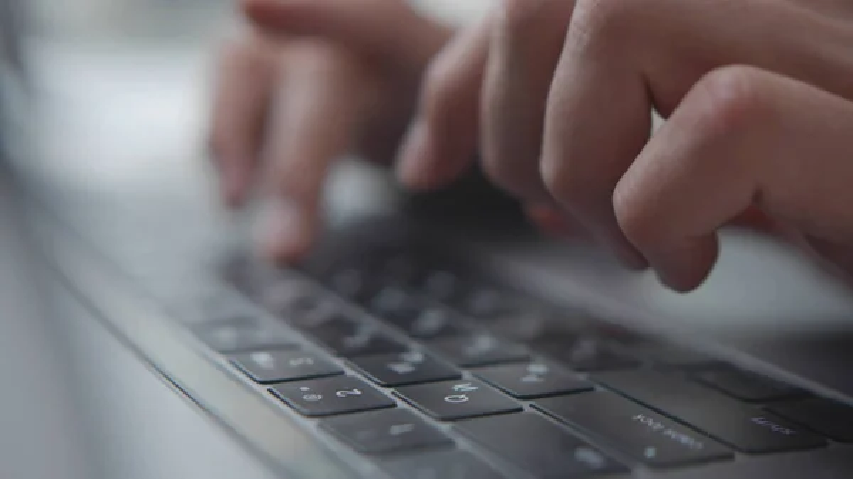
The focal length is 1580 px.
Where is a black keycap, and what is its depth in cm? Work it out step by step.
Position in the image: (711, 412)
Edges: (600, 373), (825, 444)
Span in pixels = sqrt((825 - 600)**2 + (444 - 373)**2) = 236 px
Actual span ~ 3.6 cm
Depth = focal length * actual span / span in pixels = 1580 * 3.6 / 236 = 24.1 cm
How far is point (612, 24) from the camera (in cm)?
25.1
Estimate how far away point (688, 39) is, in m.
0.249
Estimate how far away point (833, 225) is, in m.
0.241
